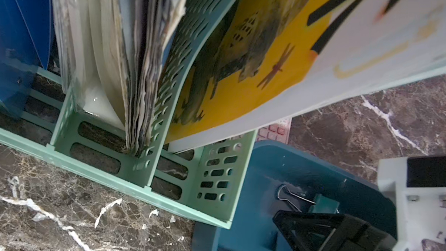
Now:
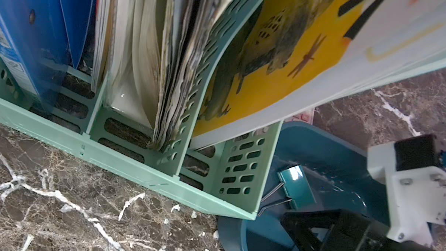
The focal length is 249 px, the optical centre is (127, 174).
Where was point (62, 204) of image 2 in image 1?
[35, 213]
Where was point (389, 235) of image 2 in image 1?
moved
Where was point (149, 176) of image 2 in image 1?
[122, 186]
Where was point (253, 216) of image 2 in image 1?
[228, 225]
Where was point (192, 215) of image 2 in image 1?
[171, 220]
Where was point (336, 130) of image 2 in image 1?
[316, 130]
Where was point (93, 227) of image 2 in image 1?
[68, 235]
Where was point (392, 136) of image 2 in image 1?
[371, 134]
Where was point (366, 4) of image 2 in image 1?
[334, 15]
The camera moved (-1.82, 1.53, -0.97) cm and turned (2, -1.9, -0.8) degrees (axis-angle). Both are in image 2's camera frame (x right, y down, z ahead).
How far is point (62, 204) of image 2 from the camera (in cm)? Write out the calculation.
In image 1: (35, 213)
Lens distortion: small
Without the rotation = (35, 213) rotated by (-2, 1.9, 0.8) degrees = (43, 220)
Parallax in x = 43 - 62 = -19 px
Pixels from centre = 43 - 127 = -84 px
Depth = (focal length * move right - pixels from centre * move ahead) / parallax = (249 * (-1.82) - (-84) * (-0.97)) / (-19) = (-453.18 - 81.48) / (-19) = -534.66 / (-19) = 28.1 cm
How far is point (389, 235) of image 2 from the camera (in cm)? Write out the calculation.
In image 1: it moved, so can't triangulate
Depth: about 20.7 cm
